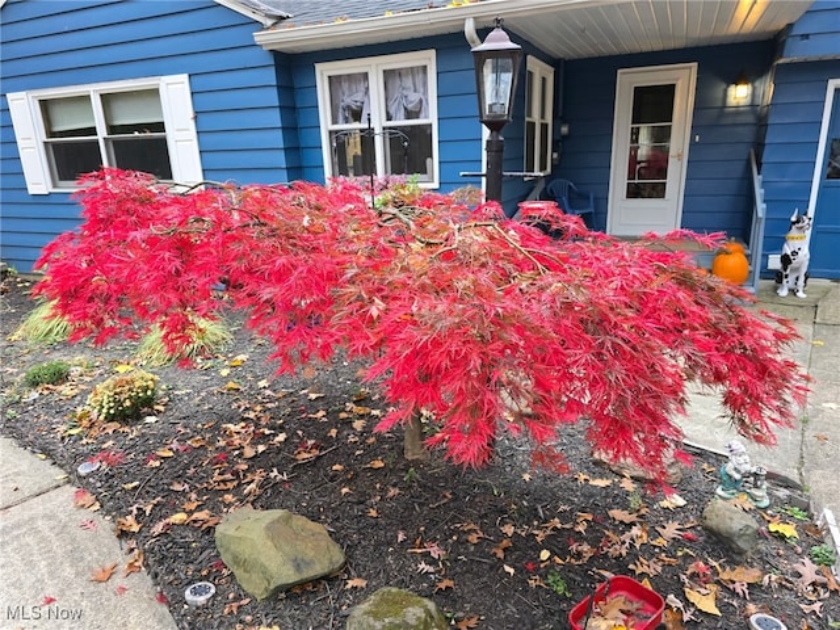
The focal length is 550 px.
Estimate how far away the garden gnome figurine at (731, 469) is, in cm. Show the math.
Edge pixels: (740, 441), (722, 498)
Real size ~ 27.8 cm
Apparent size = sqrt((740 - 722)**2 + (498 - 441)**2) = 60 px
Depth = focal length * real size / apparent size = 550 * 27.8 / 60 = 254.8 cm
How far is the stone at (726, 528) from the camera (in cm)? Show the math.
Edge pixels: (706, 504), (756, 547)
Real size ~ 27.4 cm
Apparent size = sqrt((756 - 706)**2 + (547 - 504)**2) = 66 px
Depth = focal length * real size / apparent size = 550 * 27.4 / 66 = 228.3 cm
